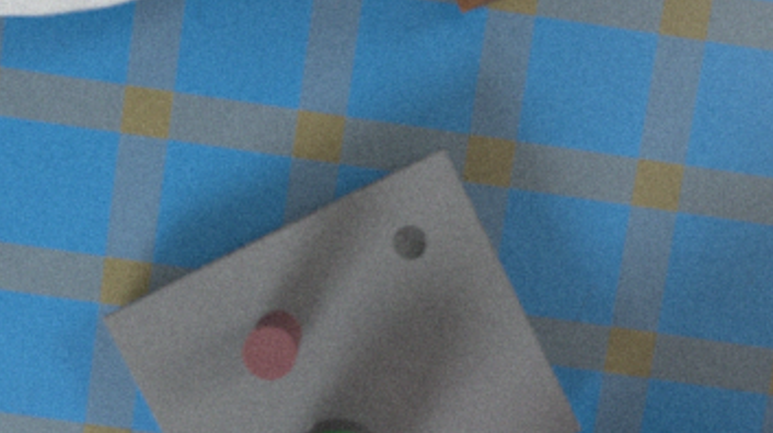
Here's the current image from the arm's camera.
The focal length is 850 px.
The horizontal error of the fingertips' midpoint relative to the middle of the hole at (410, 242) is 38 millimetres.
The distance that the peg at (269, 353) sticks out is 24 millimetres.
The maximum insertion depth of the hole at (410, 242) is 4 millimetres.
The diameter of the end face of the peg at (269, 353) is 12 millimetres.
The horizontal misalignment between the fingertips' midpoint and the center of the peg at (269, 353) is 10 millimetres.
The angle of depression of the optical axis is 86 deg.
